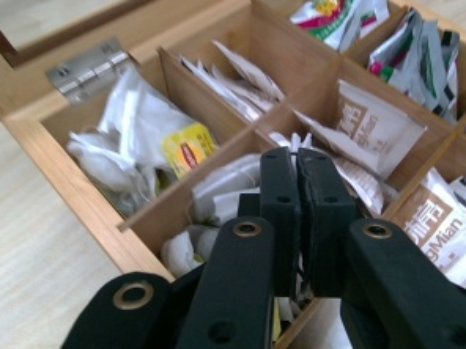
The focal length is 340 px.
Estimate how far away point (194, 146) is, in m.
0.168
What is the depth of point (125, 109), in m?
0.162
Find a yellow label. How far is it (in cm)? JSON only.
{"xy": [189, 150], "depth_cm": 16.6}
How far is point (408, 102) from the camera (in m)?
0.171
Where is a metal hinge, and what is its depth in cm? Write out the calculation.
Position in the image: (88, 66)
Endpoints: (57, 89), (126, 53)
Size in pixels = √((126 − 57)² + (89 − 53)²) = 78 px
Physical size ≈ 3.9 cm
Depth = focal length × physical size / size in pixels = 340 × 3.9 / 78 = 17.0 cm
